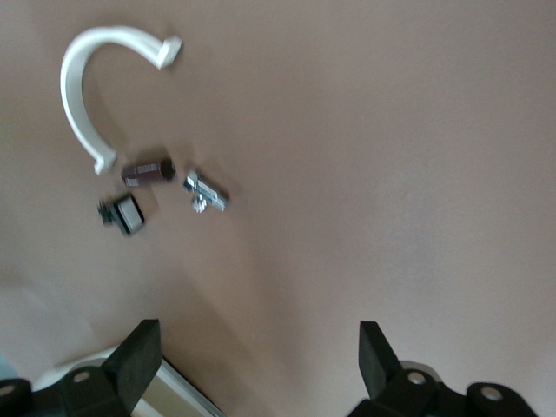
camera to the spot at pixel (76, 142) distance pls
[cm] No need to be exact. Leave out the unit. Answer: 44
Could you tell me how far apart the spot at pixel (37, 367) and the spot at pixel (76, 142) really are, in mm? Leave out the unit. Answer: 658
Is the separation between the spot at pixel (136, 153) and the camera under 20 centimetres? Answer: No.
